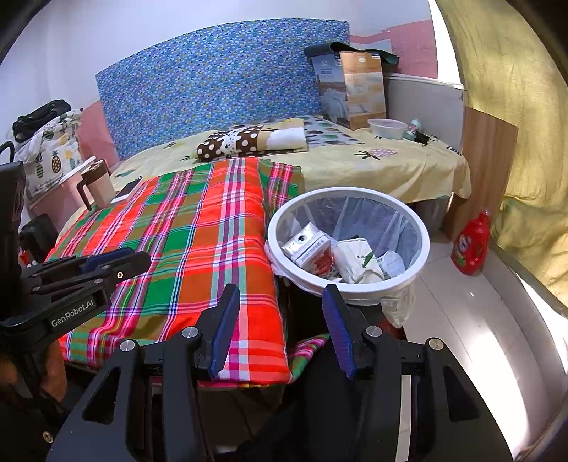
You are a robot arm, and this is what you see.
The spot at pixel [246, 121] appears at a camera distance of 1.393 m.
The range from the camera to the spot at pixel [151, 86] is 1.070 m.
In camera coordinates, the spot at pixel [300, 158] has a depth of 0.758 m.
